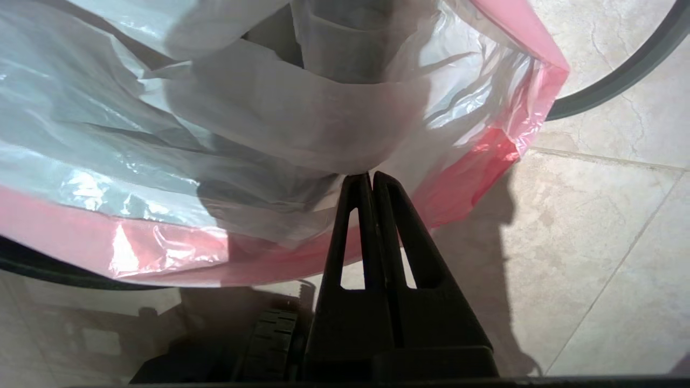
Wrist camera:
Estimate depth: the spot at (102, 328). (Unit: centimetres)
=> Estimated at 62.5 cm.
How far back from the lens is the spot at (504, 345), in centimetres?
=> Its depth is about 54.4 cm.
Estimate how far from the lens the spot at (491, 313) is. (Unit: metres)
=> I'd estimate 0.508 m.
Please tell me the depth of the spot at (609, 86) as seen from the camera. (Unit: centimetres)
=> Approximately 33.8 cm.
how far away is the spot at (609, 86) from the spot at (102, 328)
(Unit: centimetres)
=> I'd say 83.0 cm.
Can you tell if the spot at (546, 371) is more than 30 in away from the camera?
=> No.
